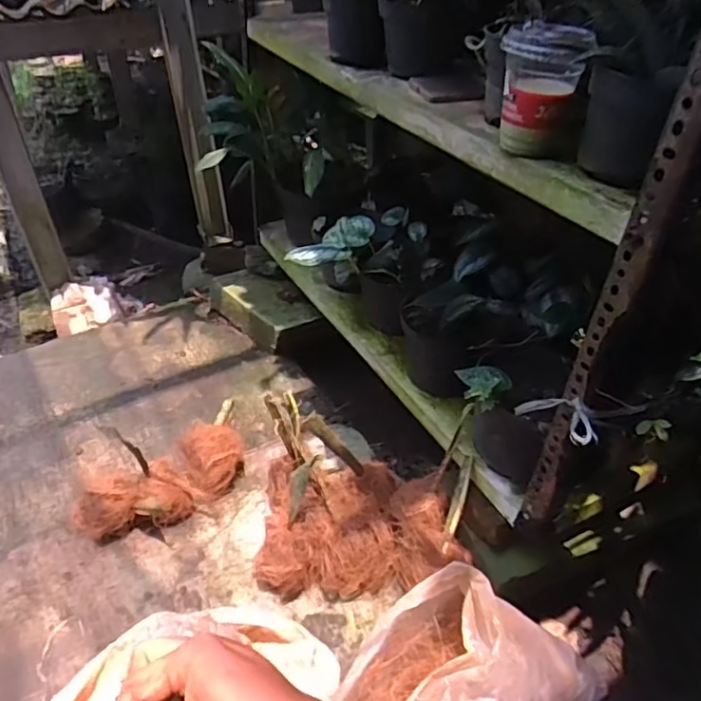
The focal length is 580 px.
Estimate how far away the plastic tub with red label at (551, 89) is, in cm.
58.9
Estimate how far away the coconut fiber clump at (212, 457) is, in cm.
100.2
